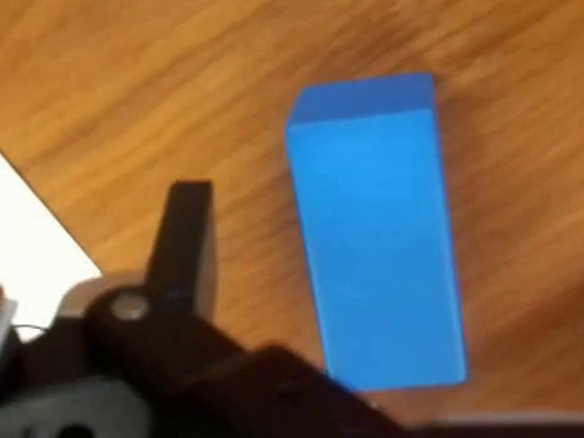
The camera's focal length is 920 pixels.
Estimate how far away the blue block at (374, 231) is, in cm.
18.9
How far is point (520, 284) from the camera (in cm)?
21.5
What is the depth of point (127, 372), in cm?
10.5
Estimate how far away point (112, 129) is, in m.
0.218
